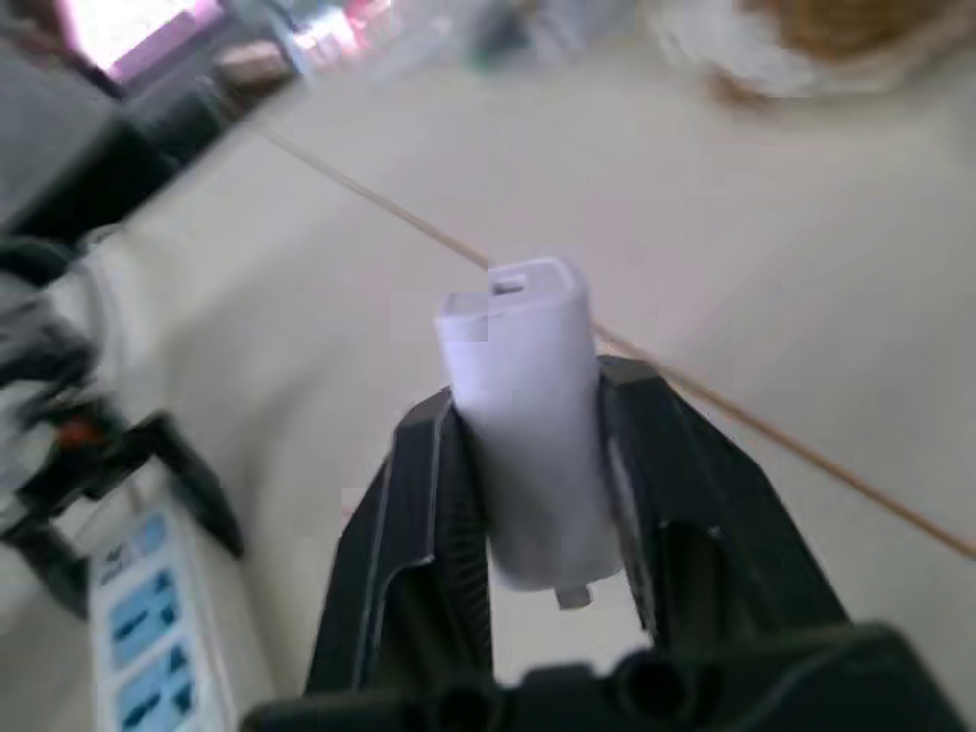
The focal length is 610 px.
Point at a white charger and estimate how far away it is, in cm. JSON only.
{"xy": [525, 433], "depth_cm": 8.2}
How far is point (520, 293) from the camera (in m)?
0.08
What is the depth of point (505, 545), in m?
0.09
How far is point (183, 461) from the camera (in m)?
0.29
